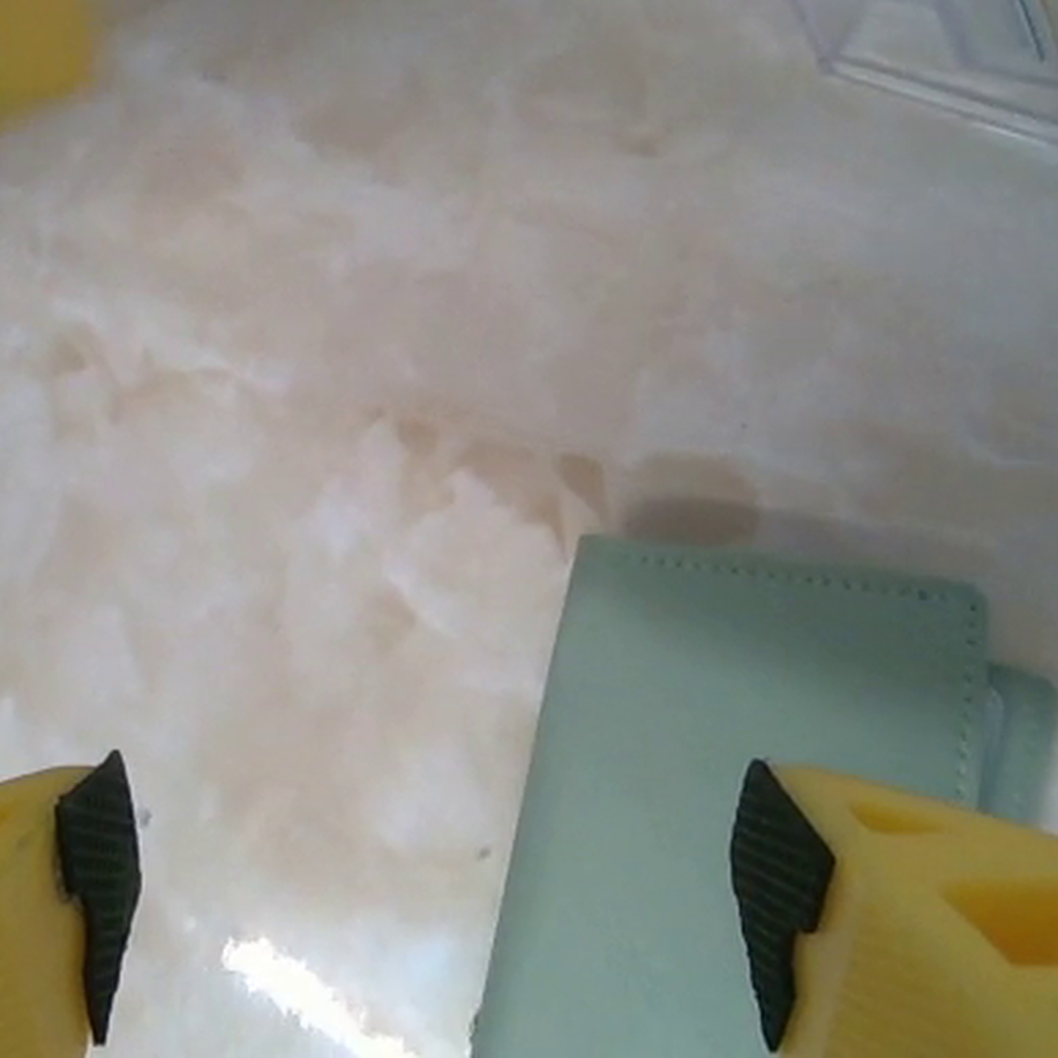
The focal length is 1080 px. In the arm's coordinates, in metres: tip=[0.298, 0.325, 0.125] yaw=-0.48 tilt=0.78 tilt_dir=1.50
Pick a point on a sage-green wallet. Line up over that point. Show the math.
Sage-green wallet: pixel (702, 661)
Going straight down, the gripper lands at: (650, 754)
Error right in the picture ≈ 0.010 m
Error up in the picture ≈ 0.015 m
Picture right, in the arm's axes = (cos(yaw), sin(yaw)) = (cos(-0.48), sin(-0.48)) = (0.887, -0.462)
Picture up, in the arm's axes = (-sin(yaw), cos(yaw)) = (0.462, 0.887)
Move = error right × picture right + error up × picture up = 0.010 × (0.887, -0.462) + 0.015 × (0.462, 0.887) = (0.016, 0.009) m
Target = tip + move = (0.298, 0.325) + (0.016, 0.009) = (0.314, 0.334) m
Distance to move = √(0.016² + 0.009²) = 0.018 m
Lined up already (within 0.02 m)? 0.018 < 0.02, so yes
